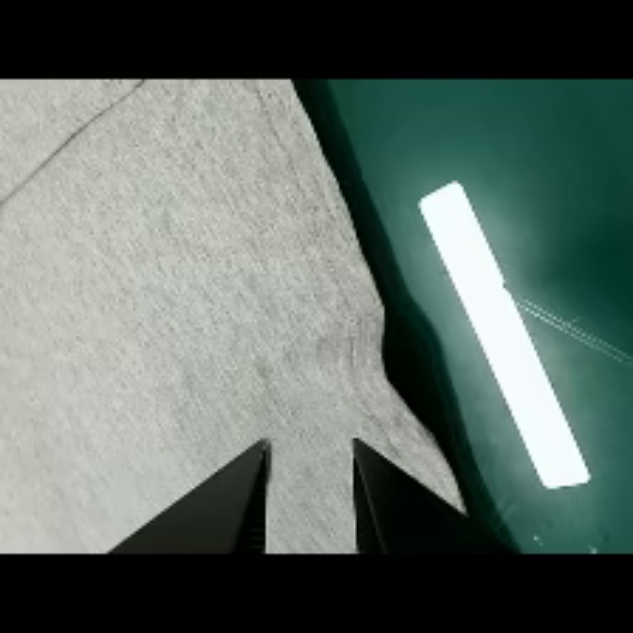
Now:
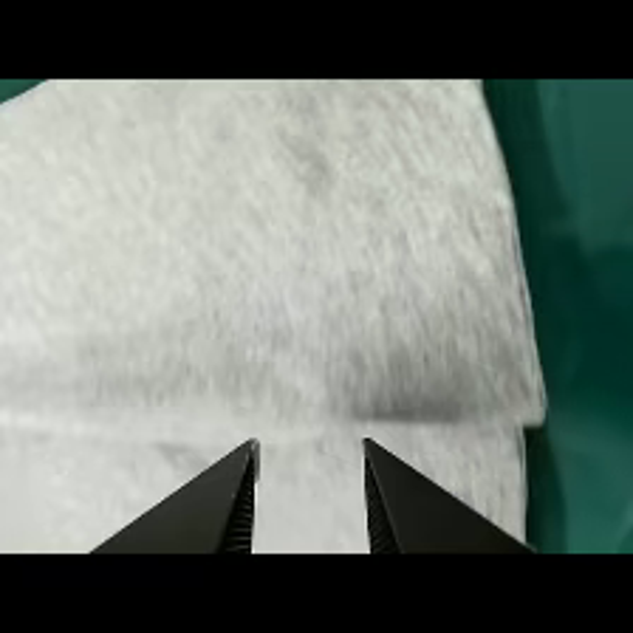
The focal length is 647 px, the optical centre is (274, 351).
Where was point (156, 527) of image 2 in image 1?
on the gripper
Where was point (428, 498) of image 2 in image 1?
on the gripper
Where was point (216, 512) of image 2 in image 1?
on the gripper
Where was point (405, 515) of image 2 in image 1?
on the gripper
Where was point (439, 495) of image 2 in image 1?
on the gripper
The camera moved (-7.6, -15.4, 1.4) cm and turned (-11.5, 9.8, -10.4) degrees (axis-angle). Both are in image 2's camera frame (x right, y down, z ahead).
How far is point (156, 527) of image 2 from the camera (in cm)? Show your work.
In image 1: it moves with the camera, so can't triangulate
Depth by eye ≈ 11.7 cm
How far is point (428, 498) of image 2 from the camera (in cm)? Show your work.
In image 1: it moves with the camera, so can't triangulate
Depth by eye ≈ 12.5 cm
